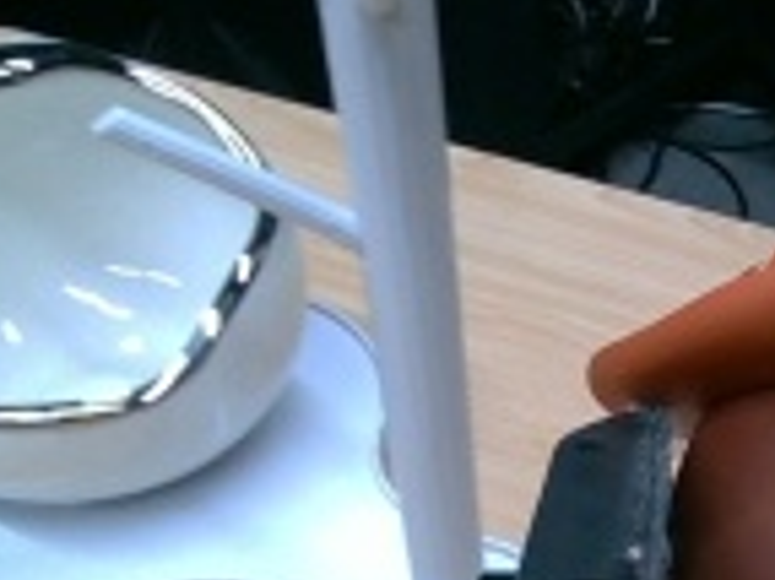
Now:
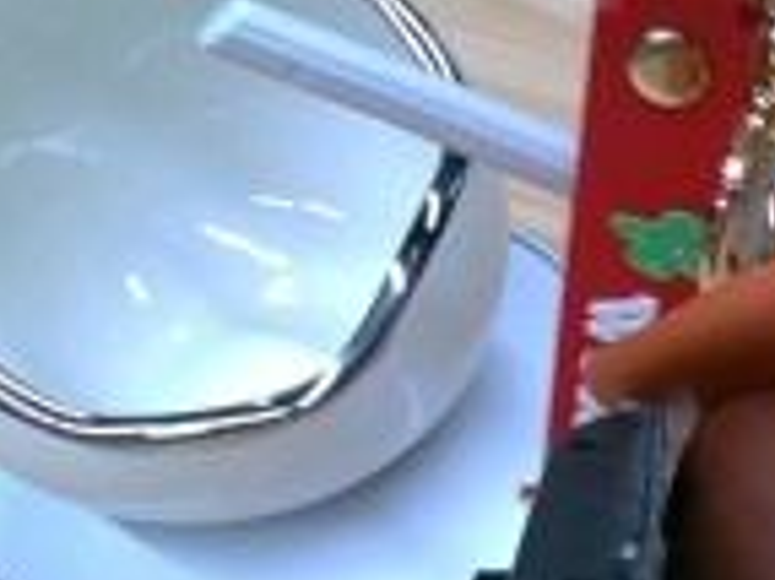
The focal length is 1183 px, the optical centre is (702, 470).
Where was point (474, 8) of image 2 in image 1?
[297, 138]
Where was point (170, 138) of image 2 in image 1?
[43, 219]
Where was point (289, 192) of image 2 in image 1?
[138, 264]
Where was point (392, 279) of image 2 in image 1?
[207, 321]
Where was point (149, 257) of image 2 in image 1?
[21, 308]
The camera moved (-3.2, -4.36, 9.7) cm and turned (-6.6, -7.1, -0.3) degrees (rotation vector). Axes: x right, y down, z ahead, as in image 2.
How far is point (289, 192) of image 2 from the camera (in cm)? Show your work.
Same point in image 1: (138, 264)
Lens distortion: small
With the camera's turn undone = (138, 264) rotated by (6.6, 7.1, 0.3) degrees = (298, 131)
Parallax in y = 131 - 192 = -61 px
Pixels from centre = 131 - 470 = -339 px
Depth = (focal length * move down - pixels from centre * move ahead) / parallax = (1183 * (-4.36) - (-339) * 9.7) / (-61) = (-5157.88 - (-3288.3)) / (-61) = -1869.58 / (-61) = 30.6 cm
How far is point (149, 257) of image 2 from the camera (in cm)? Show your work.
Same point in image 1: (21, 308)
Lens distortion: small
With the camera's turn undone = (21, 308) rotated by (6.6, 7.1, 0.3) degrees = (193, 177)
Parallax in y = 177 - 257 = -80 px
Pixels from centre = 177 - 470 = -293 px
Depth = (focal length * move down - pixels from centre * move ahead) / parallax = (1183 * (-4.36) - (-293) * 9.7) / (-80) = (-5157.88 - (-2842.1)) / (-80) = -2315.78 / (-80) = 28.9 cm
